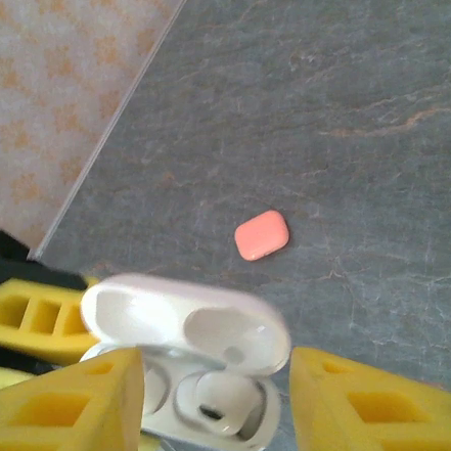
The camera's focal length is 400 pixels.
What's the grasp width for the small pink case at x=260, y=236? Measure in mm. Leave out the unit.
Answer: 60
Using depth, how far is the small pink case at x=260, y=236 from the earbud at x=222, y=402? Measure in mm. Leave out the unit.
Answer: 335
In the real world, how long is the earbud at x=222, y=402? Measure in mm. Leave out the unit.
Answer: 23
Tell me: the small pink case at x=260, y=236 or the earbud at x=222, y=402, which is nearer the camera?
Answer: earbud
